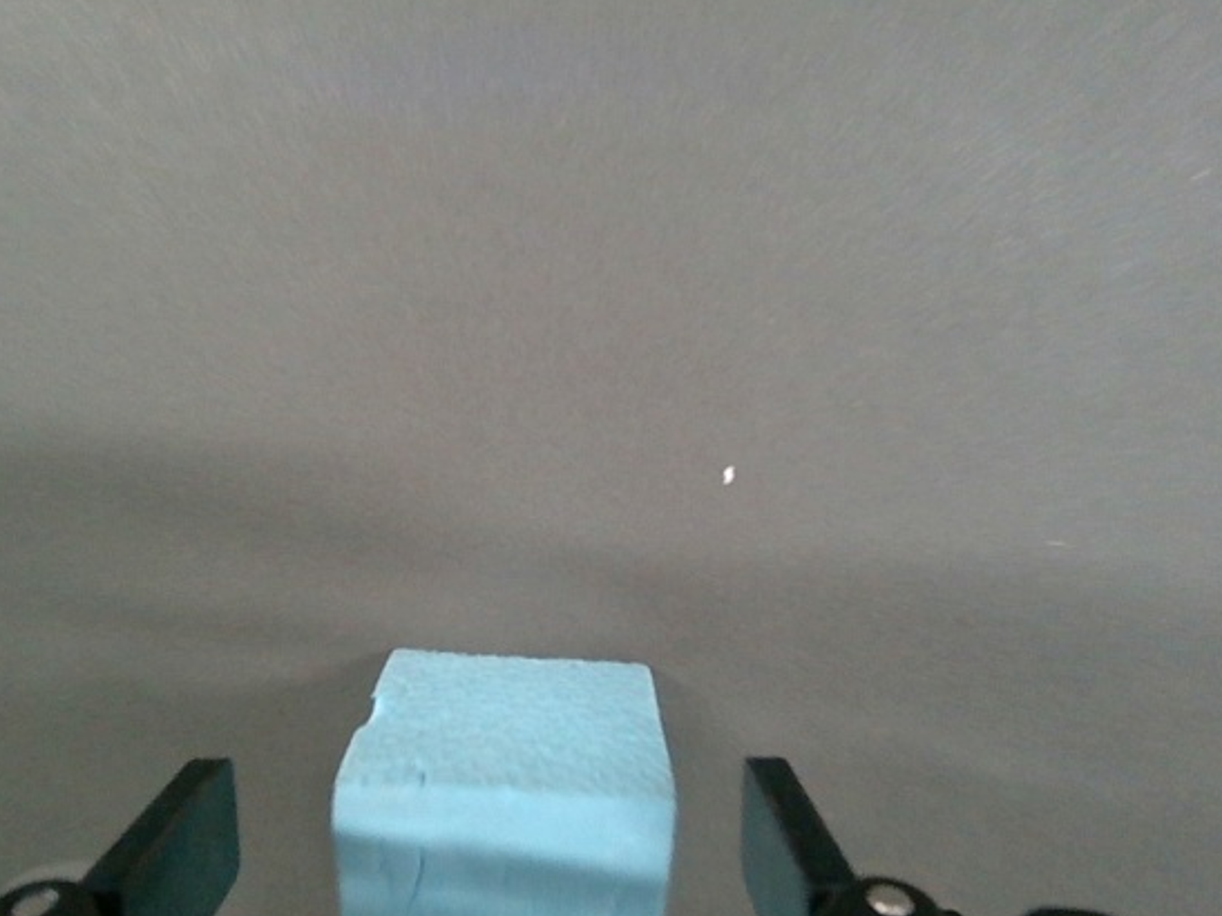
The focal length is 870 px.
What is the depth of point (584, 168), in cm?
17.5
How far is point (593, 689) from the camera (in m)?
0.179
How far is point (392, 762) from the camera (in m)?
0.147
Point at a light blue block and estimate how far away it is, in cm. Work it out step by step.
Location: (506, 794)
Endpoints: (336, 833), (671, 833)
Size in the image = 671 - 336 = 335 px
Real size ≈ 5.5 cm
Depth = focal length · real size / size in the image = 870 · 5.5 / 335 = 14.3 cm
